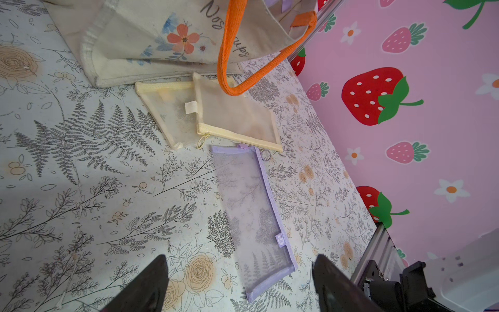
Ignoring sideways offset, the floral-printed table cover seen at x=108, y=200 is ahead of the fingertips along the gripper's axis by 9.7cm.
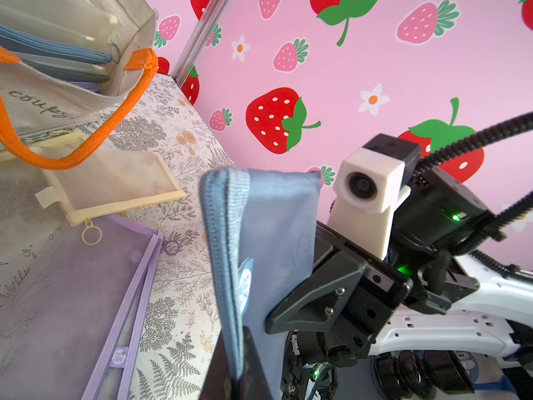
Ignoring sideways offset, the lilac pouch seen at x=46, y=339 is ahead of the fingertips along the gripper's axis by 9.1cm.
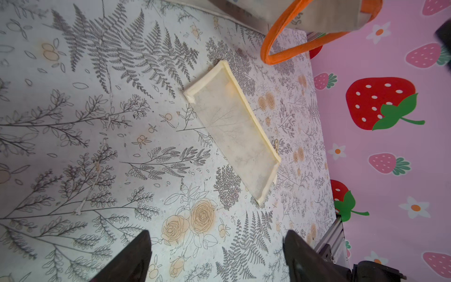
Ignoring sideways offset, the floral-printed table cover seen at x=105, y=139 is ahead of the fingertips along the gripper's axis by 7.5cm.
